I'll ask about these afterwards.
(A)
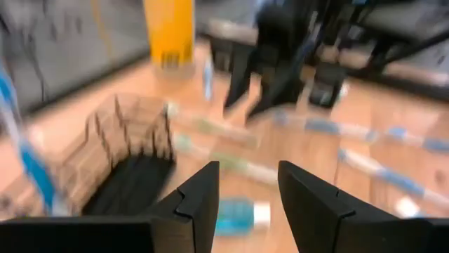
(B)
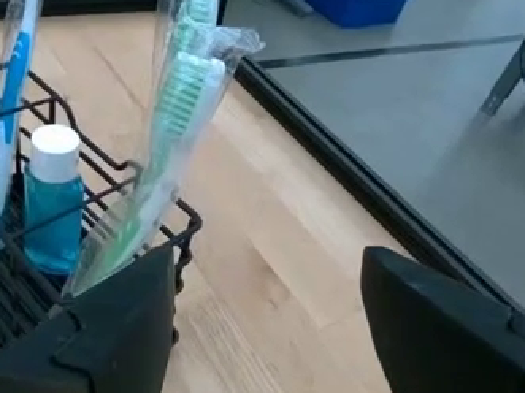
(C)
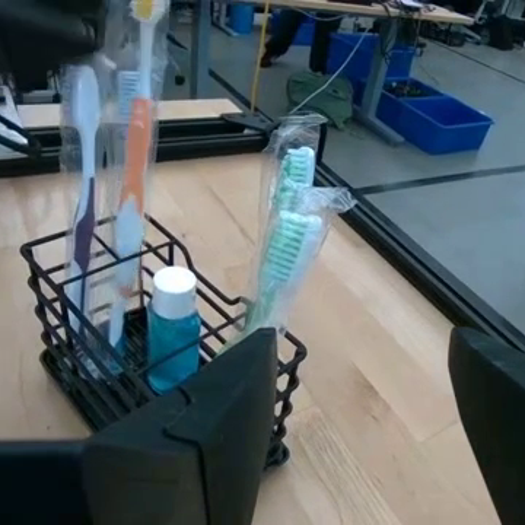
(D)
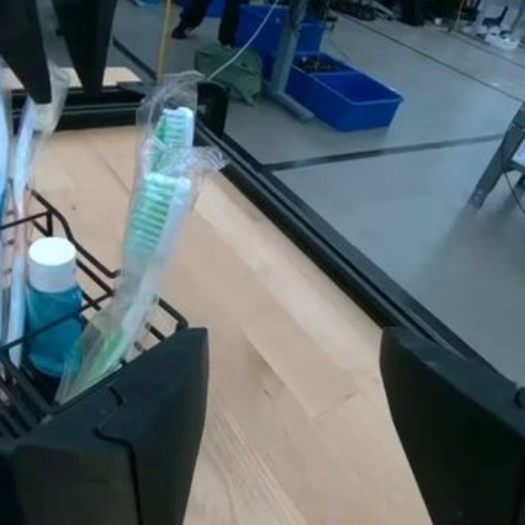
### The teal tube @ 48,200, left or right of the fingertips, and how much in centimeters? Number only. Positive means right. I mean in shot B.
-9.5

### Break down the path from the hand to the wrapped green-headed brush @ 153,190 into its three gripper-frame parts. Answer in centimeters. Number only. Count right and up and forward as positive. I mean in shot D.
(-4.0, +2.6, +4.9)

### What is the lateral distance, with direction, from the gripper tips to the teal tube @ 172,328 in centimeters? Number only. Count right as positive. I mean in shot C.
-9.0

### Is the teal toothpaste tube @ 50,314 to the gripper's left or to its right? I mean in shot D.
left

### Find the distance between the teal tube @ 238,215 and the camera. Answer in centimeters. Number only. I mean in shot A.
25.9

